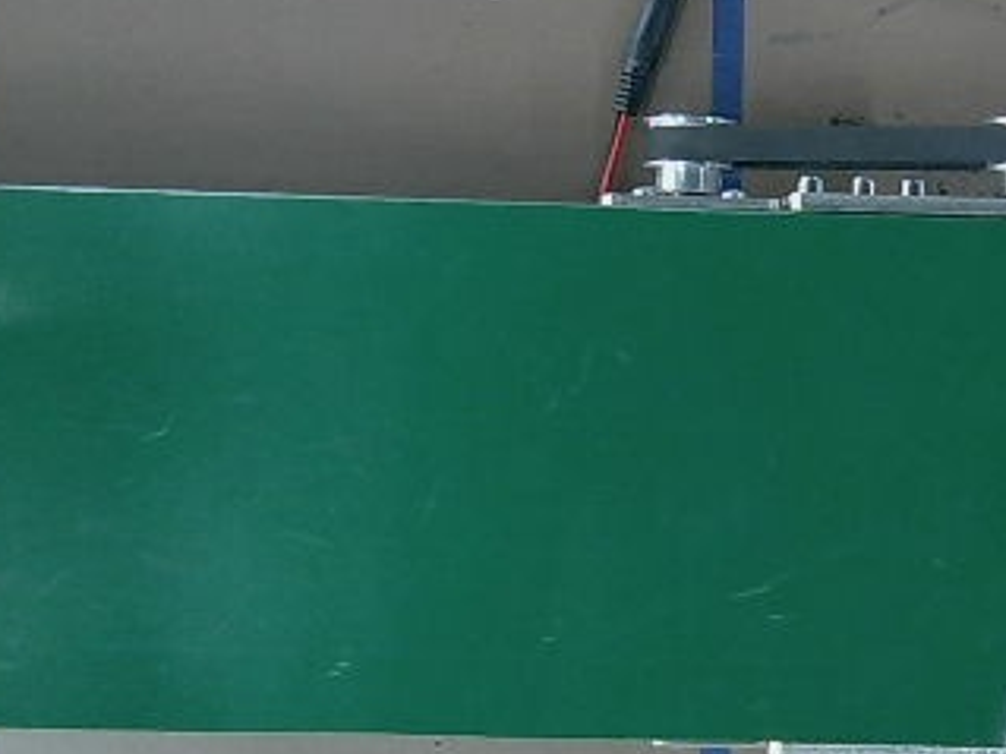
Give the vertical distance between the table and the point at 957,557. 6.8 centimeters.
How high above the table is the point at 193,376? 6.7 centimeters.
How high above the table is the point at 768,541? 6.9 centimeters.
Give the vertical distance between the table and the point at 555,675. 7.1 centimeters.
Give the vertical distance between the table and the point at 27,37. 0.0 centimeters.
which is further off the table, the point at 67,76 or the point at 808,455 The point at 808,455.
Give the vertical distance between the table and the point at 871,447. 6.8 centimeters.
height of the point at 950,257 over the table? 6.8 centimeters.
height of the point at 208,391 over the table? 6.8 centimeters.
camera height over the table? 47.4 centimeters.
